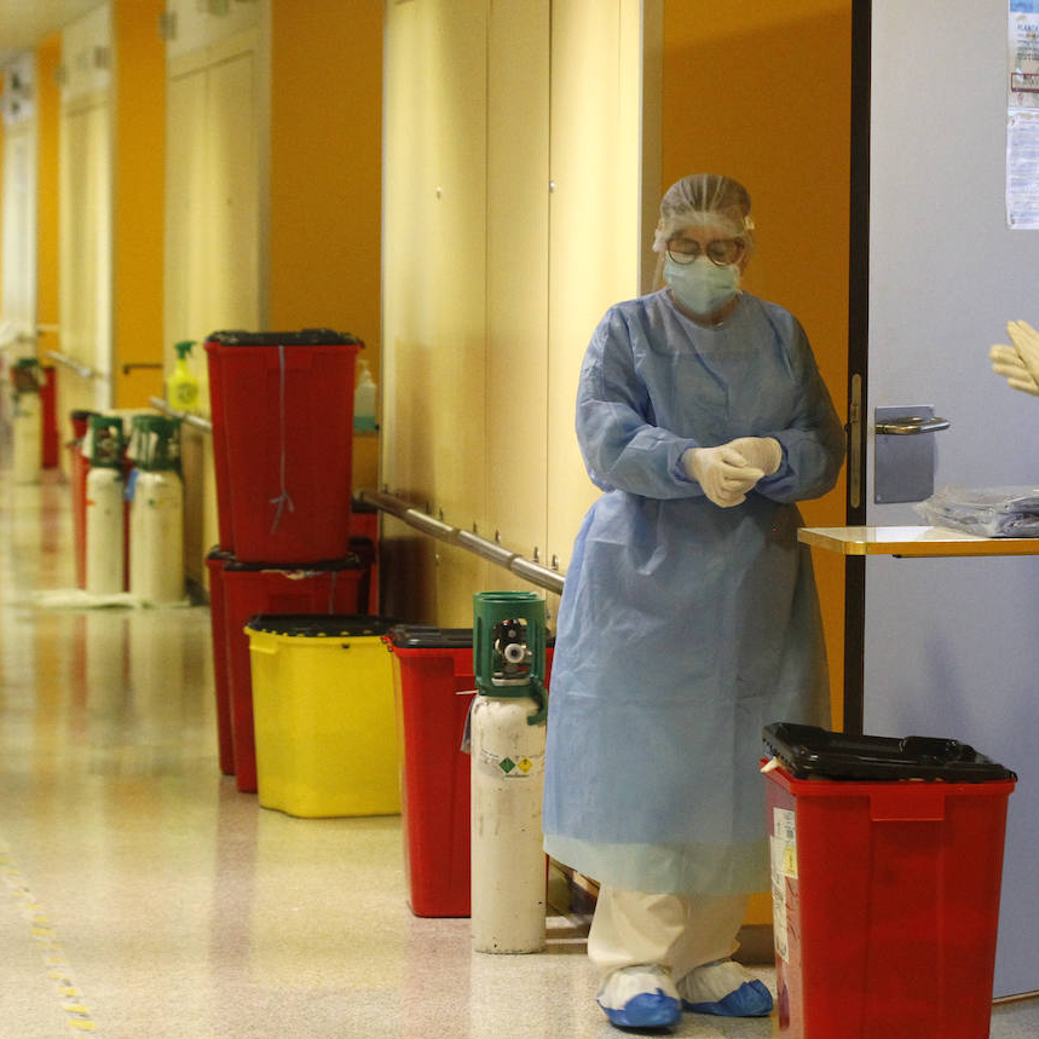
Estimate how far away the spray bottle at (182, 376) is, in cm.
1815.6
